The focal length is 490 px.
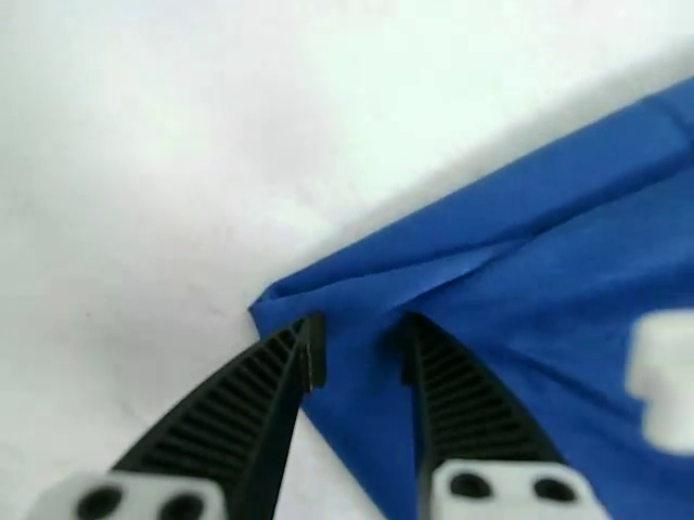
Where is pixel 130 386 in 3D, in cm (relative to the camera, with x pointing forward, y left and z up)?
(14.3, 6.3, -3.7)

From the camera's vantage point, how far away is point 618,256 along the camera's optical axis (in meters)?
0.118

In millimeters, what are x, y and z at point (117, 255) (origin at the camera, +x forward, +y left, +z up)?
(132, 61, 1)

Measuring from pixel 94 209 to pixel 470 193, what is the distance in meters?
0.096

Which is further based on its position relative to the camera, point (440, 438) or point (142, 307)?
point (142, 307)

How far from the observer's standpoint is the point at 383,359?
5.22 inches

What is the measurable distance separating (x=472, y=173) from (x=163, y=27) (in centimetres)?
8.3

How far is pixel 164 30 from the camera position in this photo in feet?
0.382

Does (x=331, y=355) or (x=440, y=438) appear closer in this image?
(x=440, y=438)

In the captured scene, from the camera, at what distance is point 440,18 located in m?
0.115

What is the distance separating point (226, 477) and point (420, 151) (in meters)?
0.085

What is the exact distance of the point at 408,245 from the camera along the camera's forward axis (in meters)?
0.125

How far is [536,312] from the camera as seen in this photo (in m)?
0.126

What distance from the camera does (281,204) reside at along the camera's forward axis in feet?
0.418

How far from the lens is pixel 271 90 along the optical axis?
0.120 meters

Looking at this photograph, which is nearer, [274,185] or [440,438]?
[440,438]

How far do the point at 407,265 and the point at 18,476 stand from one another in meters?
0.139

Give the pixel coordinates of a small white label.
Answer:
[662, 379]
